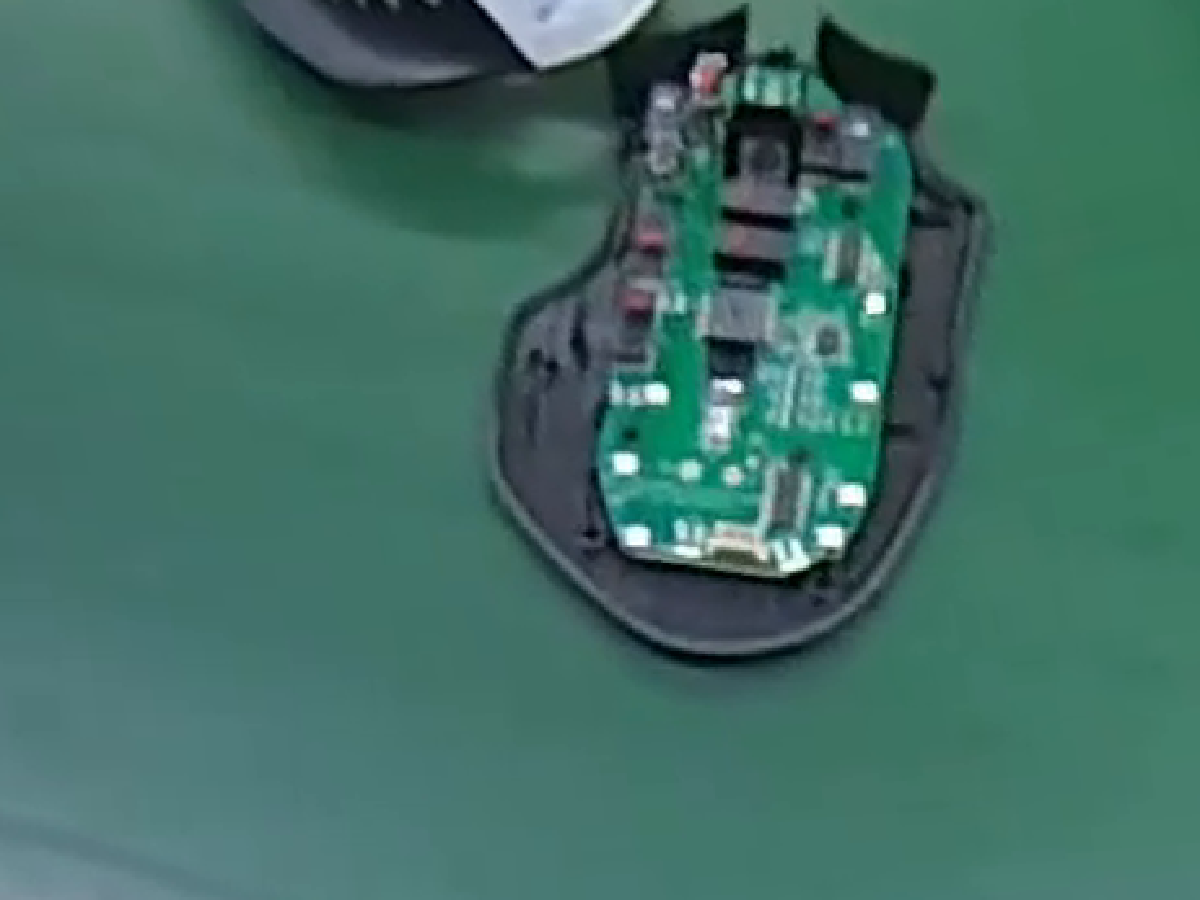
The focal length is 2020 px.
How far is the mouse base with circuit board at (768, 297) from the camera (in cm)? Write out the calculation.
Opposite edges: (739, 10), (739, 662)
Actual size ≈ 11.0 cm
Size in pixels = 662 - 10 = 652 px
Depth = focal length × actual size / size in pixels = 2020 × 11.0 / 652 = 34.1 cm
